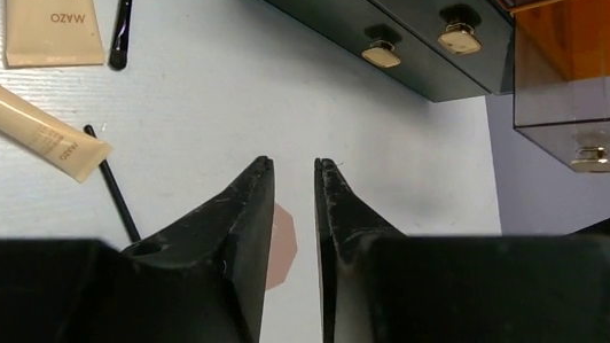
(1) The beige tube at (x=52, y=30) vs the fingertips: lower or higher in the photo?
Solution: higher
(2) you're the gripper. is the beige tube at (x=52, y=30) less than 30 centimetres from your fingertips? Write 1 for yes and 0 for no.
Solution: 1
